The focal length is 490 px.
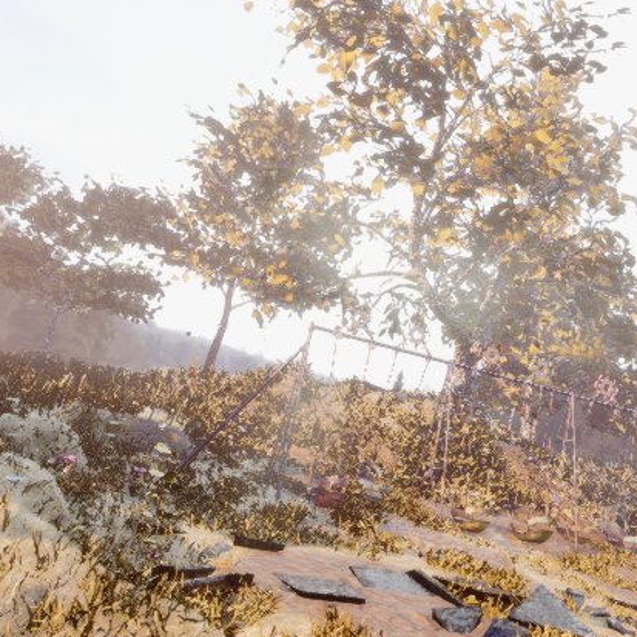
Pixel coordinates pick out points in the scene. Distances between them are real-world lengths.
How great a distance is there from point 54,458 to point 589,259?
33214 mm

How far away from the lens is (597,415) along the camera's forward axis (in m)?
57.4

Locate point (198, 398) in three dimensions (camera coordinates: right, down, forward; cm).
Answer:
(-688, 465, 2927)

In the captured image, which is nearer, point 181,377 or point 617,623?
point 617,623

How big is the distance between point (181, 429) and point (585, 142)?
35.8 meters

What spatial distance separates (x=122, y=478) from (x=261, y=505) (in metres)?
4.11

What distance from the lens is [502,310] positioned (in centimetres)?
5724

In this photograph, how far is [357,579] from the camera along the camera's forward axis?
10835 mm

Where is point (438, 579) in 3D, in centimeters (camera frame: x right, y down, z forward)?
(293, 627, 1178)

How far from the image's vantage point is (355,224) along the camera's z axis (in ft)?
100

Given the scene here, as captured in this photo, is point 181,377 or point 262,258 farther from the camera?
point 262,258

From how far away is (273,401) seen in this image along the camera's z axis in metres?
32.5

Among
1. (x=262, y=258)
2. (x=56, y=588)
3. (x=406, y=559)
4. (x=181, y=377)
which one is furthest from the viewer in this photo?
(x=262, y=258)

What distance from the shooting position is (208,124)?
49.9 m

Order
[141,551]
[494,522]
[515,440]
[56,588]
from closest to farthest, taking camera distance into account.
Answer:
[56,588]
[141,551]
[494,522]
[515,440]

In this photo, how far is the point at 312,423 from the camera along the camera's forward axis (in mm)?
28150

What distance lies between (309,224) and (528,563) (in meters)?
22.6

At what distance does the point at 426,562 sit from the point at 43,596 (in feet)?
34.0

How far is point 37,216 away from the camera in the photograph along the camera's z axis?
46584 mm

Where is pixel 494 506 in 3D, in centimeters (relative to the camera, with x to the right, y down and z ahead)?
(882, 936, 2415)

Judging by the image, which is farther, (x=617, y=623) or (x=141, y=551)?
(x=617, y=623)

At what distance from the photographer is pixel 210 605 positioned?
730 centimetres

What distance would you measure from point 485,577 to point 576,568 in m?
5.05
